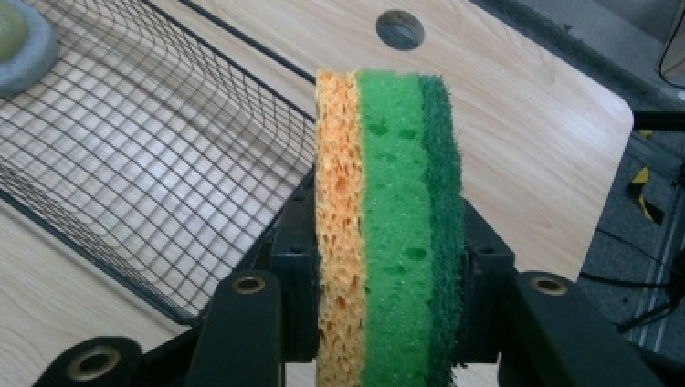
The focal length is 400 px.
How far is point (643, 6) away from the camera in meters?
1.324

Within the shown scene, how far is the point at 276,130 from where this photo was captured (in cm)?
32.9

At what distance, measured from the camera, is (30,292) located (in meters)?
0.260

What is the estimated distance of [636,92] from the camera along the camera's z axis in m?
1.196

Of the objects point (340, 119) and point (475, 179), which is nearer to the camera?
point (340, 119)

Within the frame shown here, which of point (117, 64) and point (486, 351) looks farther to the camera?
point (117, 64)

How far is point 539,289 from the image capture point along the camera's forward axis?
0.229 feet

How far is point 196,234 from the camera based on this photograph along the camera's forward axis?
0.290 m

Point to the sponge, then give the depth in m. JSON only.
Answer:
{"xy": [391, 230], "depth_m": 0.073}

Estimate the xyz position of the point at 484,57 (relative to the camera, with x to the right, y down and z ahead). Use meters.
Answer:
(0.141, -0.135, 0.395)

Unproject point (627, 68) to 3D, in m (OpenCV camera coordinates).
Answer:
(0.877, -0.386, 1.222)

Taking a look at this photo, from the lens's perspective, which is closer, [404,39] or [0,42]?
[0,42]

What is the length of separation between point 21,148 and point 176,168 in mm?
110

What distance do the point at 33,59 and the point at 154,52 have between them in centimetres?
8.4

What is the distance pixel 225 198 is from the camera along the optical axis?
0.302 m

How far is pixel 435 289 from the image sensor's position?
7.2cm

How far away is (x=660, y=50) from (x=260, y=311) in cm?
165.5

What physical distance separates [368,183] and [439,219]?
15 millimetres
